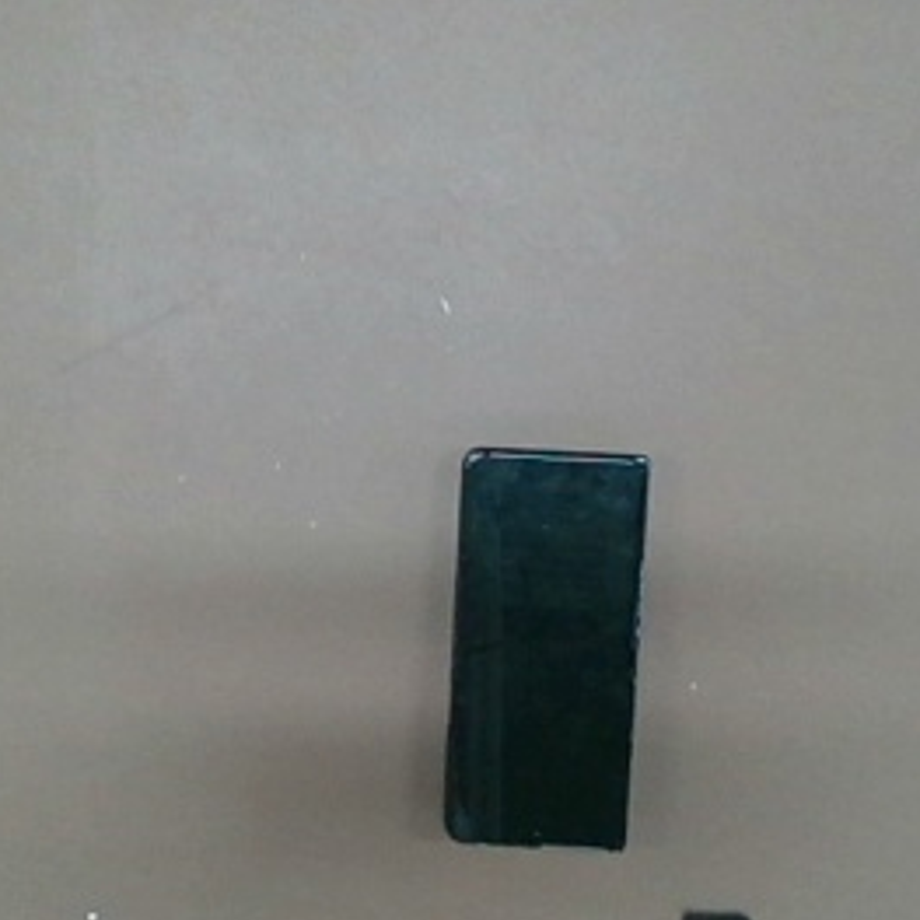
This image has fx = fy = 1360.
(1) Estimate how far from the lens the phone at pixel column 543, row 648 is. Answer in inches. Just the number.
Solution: 20.8
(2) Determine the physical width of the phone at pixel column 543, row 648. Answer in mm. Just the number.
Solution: 71
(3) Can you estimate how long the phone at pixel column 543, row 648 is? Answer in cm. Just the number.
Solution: 15.4
